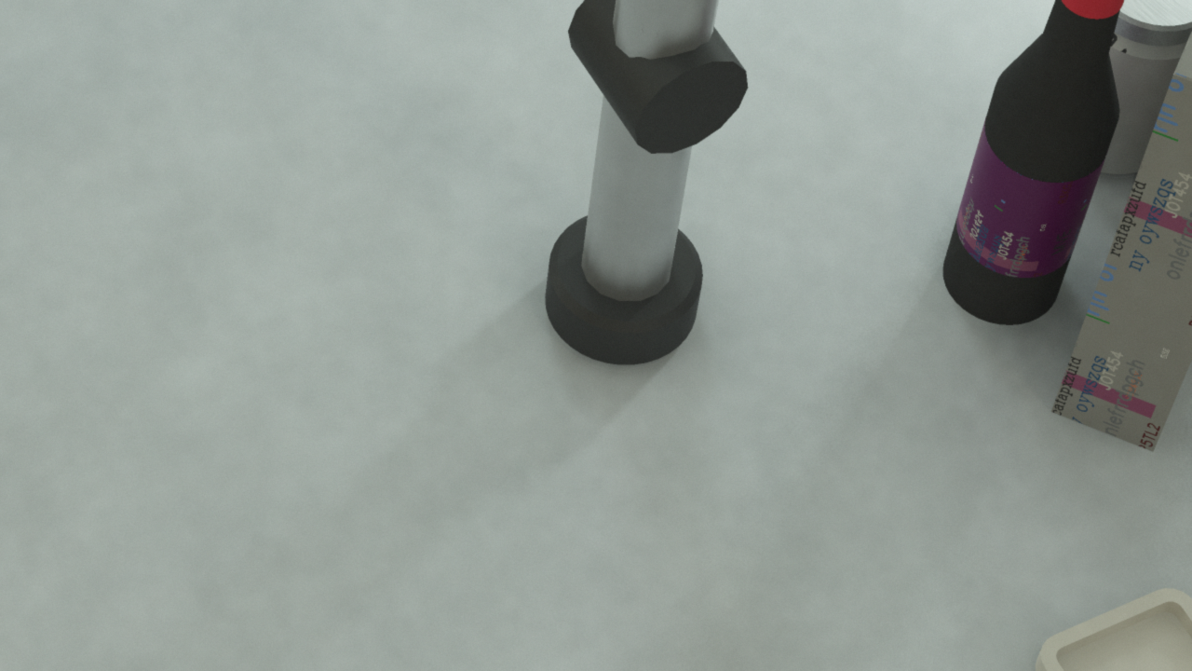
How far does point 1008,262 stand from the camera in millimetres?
1479

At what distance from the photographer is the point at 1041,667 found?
1.40 m

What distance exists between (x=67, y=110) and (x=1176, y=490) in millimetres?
591

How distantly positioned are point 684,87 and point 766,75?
11.28 inches

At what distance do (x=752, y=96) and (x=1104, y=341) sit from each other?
260 mm

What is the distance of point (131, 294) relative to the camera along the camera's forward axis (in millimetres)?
1487

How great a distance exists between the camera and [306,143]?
1551 mm

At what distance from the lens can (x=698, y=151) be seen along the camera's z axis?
156.9cm

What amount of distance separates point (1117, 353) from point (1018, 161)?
104 millimetres

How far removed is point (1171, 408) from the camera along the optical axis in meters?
1.45

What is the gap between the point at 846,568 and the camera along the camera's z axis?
1429 mm

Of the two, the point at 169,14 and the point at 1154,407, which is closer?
the point at 1154,407

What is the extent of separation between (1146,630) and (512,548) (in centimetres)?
30.0

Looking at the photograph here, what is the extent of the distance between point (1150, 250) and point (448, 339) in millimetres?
346

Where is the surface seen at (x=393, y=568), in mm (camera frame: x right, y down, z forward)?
(-94, 109, 1408)

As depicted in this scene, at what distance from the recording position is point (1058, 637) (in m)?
1.40

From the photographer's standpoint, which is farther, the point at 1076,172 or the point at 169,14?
the point at 169,14

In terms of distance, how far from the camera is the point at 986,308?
1.51 m

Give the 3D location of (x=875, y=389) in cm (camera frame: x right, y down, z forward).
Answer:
(13.8, 2.6, 149.1)

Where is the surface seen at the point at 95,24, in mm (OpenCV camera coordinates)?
(-262, -163, 1586)
